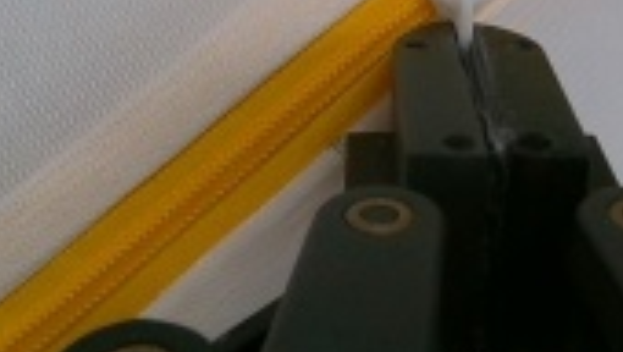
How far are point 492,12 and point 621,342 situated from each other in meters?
0.086

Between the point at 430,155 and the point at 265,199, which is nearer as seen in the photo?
the point at 430,155

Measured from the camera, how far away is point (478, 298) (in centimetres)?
8.4

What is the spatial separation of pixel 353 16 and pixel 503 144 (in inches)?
1.64

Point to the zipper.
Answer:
(210, 174)

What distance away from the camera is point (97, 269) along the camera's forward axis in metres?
0.100

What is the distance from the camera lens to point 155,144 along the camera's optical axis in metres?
0.103

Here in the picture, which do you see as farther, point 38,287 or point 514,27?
point 514,27

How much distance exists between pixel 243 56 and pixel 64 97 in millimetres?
24

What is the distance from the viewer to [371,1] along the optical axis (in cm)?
11.9

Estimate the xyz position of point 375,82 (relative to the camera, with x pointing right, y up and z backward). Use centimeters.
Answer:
(1.0, 1.4, -11.9)

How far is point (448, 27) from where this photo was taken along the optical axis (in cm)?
11.9

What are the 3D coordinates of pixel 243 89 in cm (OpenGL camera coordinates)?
(-0.9, 1.2, -10.8)

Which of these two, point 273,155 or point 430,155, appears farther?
point 273,155

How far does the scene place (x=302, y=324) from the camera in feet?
0.207

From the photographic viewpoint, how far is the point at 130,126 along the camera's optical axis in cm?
10.2

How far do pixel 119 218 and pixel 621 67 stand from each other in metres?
0.104

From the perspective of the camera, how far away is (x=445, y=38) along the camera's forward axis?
11.4 cm
